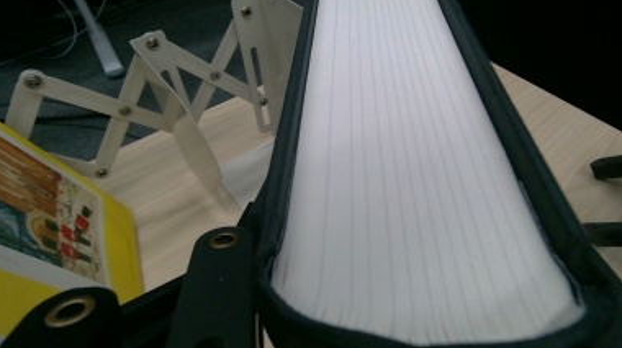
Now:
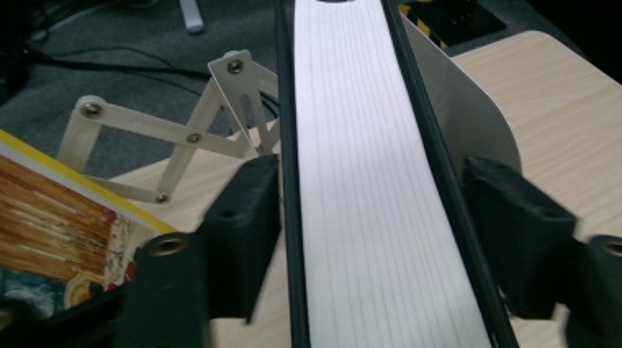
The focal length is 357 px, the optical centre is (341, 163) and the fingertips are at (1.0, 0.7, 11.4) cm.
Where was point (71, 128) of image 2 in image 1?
[14, 102]
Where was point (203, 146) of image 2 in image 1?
[135, 118]
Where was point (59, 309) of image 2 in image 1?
[24, 230]
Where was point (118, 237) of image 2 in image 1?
[65, 193]
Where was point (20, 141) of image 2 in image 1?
out of view
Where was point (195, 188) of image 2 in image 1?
[129, 176]
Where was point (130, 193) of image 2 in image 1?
[72, 165]
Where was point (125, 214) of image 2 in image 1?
[69, 178]
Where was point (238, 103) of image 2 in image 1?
[160, 77]
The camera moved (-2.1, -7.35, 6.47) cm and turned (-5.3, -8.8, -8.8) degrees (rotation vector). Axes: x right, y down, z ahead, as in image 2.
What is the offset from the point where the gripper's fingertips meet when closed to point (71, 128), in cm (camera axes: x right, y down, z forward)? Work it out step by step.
Match in image 1: (14, 102)
Lens distortion: small
Corrected for the turn = (14, 102) rotated by (5.3, 8.8, 8.8) degrees = (110, 35)
Disparity in y = 35 − 128 = -93 px
Pixels from centre = 35 − 163 = -128 px
Depth = (focal length × move down − pixels from centre × move ahead) / disparity = (357 × (-7.35) − (-128) × 6.47) / (-93) = (-2623.95 − (-828.16)) / (-93) = -1795.79 / (-93) = 19.3 cm
Right of the camera ≈ -14.8 cm
Down from the camera ≈ -1.9 cm
Offset = (right, down, depth) − fingertips = (-14.8, -1.9, 19.3) − (1.0, 0.7, 11.4) = (-15.8, -2.6, 7.9) cm
Is that point where the fingertips would close? no
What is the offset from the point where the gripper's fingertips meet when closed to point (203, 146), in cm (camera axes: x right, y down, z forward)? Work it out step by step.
Match in image 1: (135, 118)
Lens distortion: small
Corrected for the turn = (135, 118) rotated by (5.3, 8.8, 8.8) degrees = (210, 63)
Disparity in y = 63 − 146 = -83 px
Pixels from centre = 63 − 163 = -100 px
Depth = (focal length × move down − pixels from centre × move ahead) / disparity = (357 × (-7.35) − (-100) × 6.47) / (-83) = (-2623.95 − (-647)) / (-83) = -1976.95 / (-83) = 23.8 cm
Right of the camera = (x − centre x) × depth / focal length = (203 − 341) × 23.8 / 357 = -9.2 cm
Down from the camera = (y − centre y) × depth / focal length = (146 − 163) × 23.8 / 357 = -1.1 cm
Offset = (right, down, depth) − fingertips = (-9.2, -1.1, 23.8) − (1.0, 0.7, 11.4) = (-10.2, -1.8, 12.4) cm
Is that point where the fingertips would close? no
